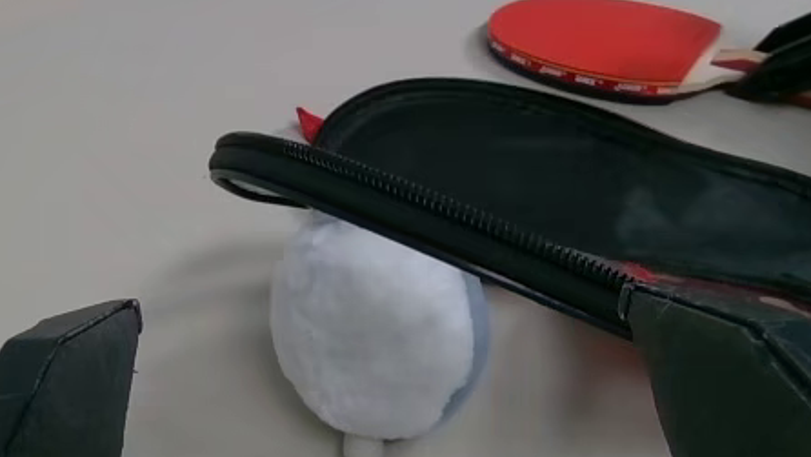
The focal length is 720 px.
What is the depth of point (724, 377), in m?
0.079
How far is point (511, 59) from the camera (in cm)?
42.8
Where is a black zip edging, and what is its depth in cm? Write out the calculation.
Location: (253, 166)
Edge pixels: (418, 249), (439, 191)
Apparent size = sqrt((439 - 418)^2 + (249 - 191)^2) = 62 px
True size ≈ 1.2 cm
Depth = focal length * true size / apparent size = 720 * 1.2 / 62 = 13.9 cm
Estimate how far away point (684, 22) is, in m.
0.463
